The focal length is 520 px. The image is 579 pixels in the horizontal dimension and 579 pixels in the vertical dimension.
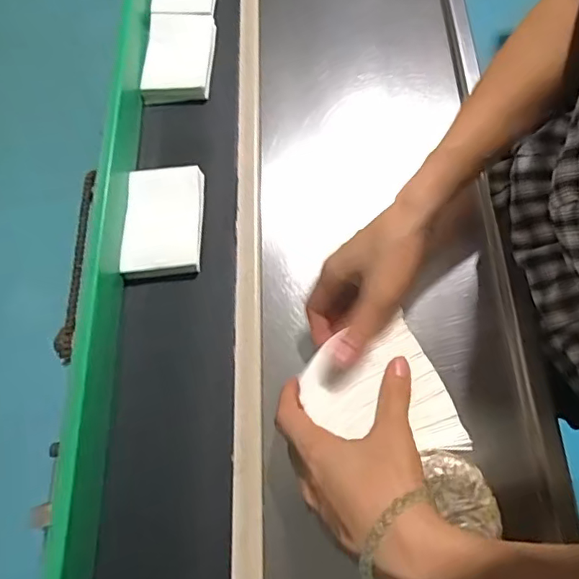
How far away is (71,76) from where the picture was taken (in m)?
2.20

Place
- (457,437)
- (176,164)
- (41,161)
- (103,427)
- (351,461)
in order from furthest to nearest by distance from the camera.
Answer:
(41,161) → (176,164) → (103,427) → (457,437) → (351,461)

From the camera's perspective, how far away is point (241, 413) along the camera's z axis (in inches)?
19.57

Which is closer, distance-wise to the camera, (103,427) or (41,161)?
(103,427)

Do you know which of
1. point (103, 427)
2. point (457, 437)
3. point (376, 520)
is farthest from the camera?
point (103, 427)

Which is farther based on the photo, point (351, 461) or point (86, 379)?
point (86, 379)

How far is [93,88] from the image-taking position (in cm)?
225.5

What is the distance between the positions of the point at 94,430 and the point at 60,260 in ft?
6.62

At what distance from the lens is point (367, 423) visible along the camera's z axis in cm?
41.3

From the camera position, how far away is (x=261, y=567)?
0.48 m

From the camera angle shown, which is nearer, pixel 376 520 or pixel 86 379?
pixel 376 520

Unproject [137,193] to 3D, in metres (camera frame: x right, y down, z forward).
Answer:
(-0.146, -0.100, 0.535)

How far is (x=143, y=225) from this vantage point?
1.734ft

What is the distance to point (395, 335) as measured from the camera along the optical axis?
417mm

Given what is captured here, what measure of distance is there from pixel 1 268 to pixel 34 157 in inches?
17.76

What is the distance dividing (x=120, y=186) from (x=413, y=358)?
328 millimetres

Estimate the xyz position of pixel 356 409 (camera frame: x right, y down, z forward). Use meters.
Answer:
(0.055, 0.086, 0.416)

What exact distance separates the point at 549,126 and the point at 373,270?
17.9 centimetres

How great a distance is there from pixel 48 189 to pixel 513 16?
6.561 ft

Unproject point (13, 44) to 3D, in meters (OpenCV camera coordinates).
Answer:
(-1.083, -0.989, 2.100)

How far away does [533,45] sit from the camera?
1.120 feet

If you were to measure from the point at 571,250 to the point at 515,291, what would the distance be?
195 millimetres

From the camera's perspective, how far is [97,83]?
2.25 m
